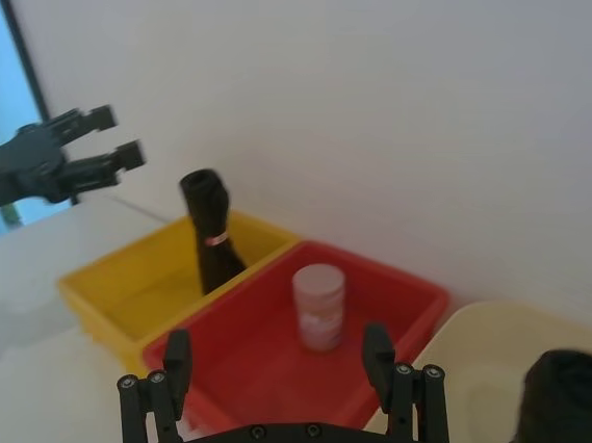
the pink-lidded jar near 317,283 span across: 46 millimetres
the pink-lidded jar near 317,283 tip-to-tip length: 89 millimetres
